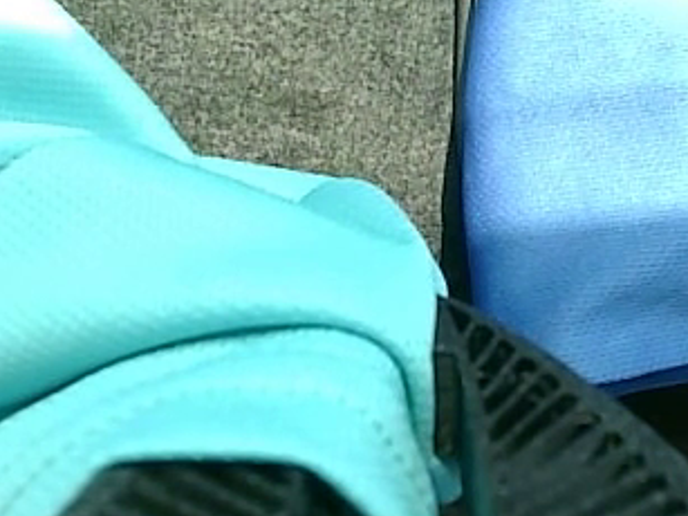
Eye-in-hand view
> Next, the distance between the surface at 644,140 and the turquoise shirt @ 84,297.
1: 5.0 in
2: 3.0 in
1
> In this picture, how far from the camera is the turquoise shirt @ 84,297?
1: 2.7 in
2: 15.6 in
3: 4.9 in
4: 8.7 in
3
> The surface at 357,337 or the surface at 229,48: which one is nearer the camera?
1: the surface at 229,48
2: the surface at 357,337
2
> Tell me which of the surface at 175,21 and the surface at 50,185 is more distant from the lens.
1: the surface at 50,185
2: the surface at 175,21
2
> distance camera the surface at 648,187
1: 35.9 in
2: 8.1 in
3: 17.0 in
2
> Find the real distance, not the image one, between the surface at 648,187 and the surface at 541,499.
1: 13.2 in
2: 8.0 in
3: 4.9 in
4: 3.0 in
3
